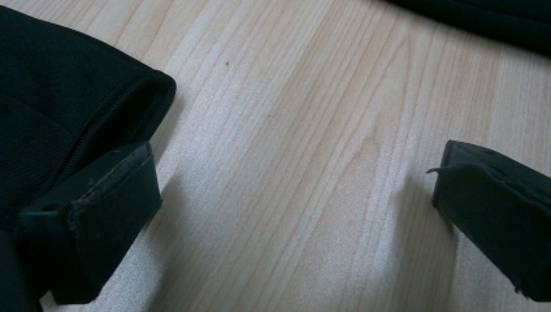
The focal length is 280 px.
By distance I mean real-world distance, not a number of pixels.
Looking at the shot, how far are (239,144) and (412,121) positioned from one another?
2.57 inches

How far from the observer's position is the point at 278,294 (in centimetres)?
8.4

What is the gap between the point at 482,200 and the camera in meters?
0.068

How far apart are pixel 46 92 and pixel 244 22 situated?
3.18 inches

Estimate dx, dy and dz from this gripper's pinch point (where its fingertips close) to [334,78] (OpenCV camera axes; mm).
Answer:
(14, -33, 2)

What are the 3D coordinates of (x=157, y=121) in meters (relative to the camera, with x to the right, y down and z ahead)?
(-0.043, -0.013, 0.104)

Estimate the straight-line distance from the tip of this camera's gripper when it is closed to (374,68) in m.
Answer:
0.049

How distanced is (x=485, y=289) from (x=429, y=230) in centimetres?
2.2

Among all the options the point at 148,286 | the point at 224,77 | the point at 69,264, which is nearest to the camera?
the point at 69,264

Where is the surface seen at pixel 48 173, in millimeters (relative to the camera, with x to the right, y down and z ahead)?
(-64, 5, 79)

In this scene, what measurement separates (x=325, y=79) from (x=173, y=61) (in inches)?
2.49

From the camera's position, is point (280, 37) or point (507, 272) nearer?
point (507, 272)

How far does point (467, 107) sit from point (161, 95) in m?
0.116

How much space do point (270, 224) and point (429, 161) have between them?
6.0 cm

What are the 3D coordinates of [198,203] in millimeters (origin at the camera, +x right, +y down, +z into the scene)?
(-26, 16, 94)

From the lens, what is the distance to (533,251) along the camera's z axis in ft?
0.188

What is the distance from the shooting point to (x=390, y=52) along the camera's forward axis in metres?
0.119

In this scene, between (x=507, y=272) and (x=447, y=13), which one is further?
(x=447, y=13)

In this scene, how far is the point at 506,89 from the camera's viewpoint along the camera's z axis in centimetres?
11.2

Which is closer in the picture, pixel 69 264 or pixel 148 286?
pixel 69 264

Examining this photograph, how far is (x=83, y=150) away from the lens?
0.080 meters

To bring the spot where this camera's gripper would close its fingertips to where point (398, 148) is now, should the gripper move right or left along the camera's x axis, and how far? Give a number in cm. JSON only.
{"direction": "right", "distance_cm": 3.4}

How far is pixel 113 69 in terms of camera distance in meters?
0.096

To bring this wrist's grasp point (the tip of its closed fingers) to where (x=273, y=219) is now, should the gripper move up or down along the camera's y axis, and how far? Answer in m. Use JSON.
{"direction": "down", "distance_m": 0.019}

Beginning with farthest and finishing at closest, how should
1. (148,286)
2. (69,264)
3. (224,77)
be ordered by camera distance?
(224,77) > (148,286) > (69,264)

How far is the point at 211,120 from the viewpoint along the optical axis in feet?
0.349

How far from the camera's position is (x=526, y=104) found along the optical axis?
109mm
